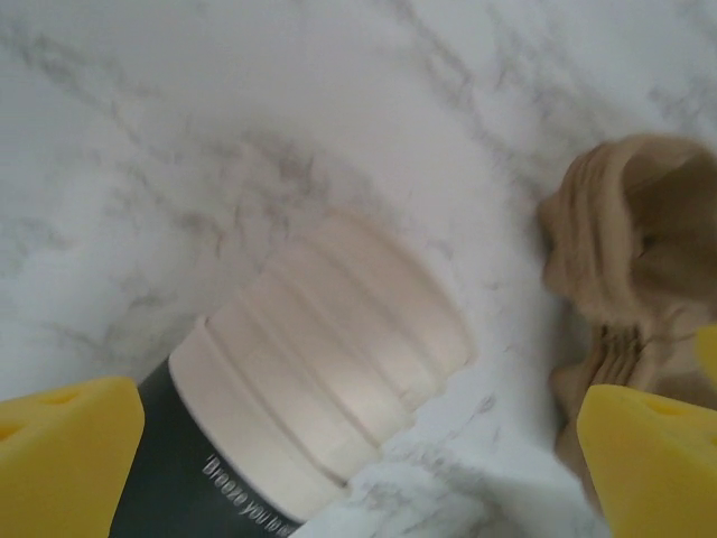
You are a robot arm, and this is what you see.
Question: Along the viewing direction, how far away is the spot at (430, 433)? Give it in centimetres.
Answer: Estimated at 24.6cm.

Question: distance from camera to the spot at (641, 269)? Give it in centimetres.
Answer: The spot at (641, 269) sits about 27.3cm away.

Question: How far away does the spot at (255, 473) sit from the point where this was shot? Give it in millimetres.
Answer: Around 126mm.

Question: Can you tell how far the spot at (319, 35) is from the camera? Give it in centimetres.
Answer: Approximately 23.8cm.

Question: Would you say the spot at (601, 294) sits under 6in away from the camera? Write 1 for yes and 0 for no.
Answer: 0

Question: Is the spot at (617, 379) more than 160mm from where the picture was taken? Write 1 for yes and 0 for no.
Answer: 1

